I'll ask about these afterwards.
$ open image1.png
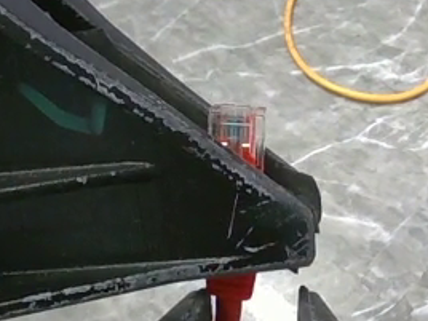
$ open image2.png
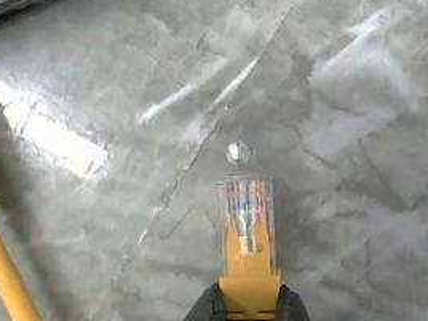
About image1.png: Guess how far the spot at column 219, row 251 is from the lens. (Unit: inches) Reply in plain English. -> Looks like 5.1 inches.
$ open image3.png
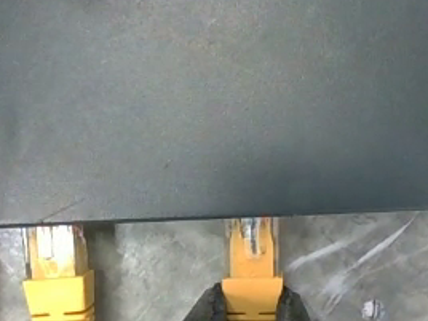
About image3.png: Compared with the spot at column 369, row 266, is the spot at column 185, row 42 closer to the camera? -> yep
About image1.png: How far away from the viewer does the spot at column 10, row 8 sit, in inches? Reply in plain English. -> Maybe 4.4 inches.
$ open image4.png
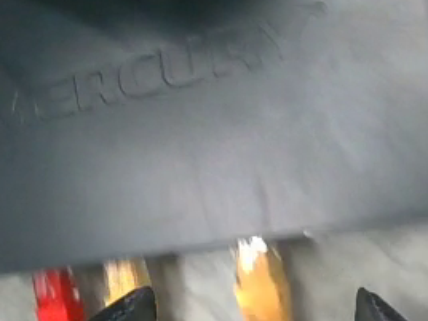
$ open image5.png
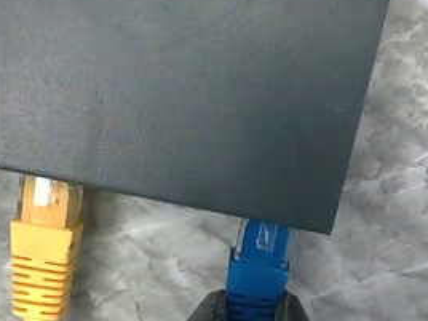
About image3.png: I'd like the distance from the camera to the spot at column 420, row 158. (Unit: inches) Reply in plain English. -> 4.8 inches from the camera.
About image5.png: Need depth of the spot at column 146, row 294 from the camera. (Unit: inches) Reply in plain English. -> Maybe 6.0 inches.
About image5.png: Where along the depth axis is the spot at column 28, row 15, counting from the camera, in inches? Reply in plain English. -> The spot at column 28, row 15 sits about 4.7 inches away.
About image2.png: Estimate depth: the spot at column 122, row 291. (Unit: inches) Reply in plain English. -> Approximately 6.2 inches.
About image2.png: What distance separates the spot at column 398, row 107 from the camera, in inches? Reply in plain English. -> I'd say 5.6 inches.
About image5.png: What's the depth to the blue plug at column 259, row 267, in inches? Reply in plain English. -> About 5.3 inches from the camera.
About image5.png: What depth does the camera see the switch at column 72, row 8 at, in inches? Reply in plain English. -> Roughly 4.7 inches from the viewpoint.
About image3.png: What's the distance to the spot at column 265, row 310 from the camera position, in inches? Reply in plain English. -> 5.2 inches.
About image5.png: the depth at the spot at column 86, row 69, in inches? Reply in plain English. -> Maybe 4.7 inches.
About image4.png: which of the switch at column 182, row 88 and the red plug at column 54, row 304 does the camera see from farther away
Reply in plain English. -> the red plug
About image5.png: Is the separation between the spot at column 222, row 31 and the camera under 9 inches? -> yep
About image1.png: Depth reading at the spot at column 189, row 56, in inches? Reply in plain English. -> Its depth is about 22.0 inches.
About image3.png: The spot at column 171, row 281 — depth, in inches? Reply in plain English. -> Roughly 5.9 inches.
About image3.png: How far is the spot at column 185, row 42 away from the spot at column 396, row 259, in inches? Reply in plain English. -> It comes to 2.8 inches.
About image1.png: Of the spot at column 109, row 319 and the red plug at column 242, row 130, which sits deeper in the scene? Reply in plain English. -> the spot at column 109, row 319
